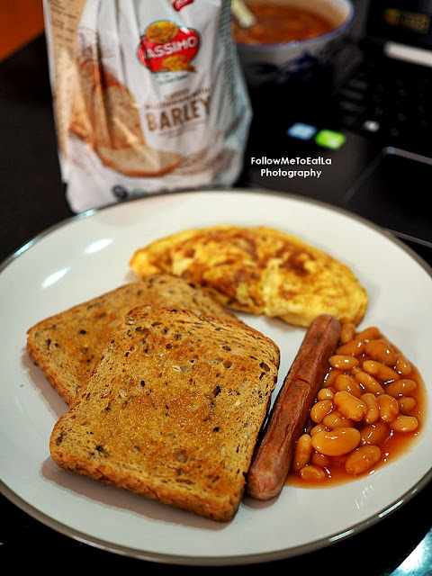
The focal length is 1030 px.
1. Distance of point [284, 76] from the lens? Give it in inches. Digits only.
30.2
2. What is the distance between the camera and the sausage at pixel [292, 409]? Give it in inches. Digits only.
21.7
3. Need depth of point [425, 168] from the camera. Give it in inches. Digits only.
30.0
4. Point [27, 356] — depth? Give it in inches. Digits only.
24.0
5. How far away does point [4, 350] sit from the point where this was shot? Give it in inches. Digits only.
24.1
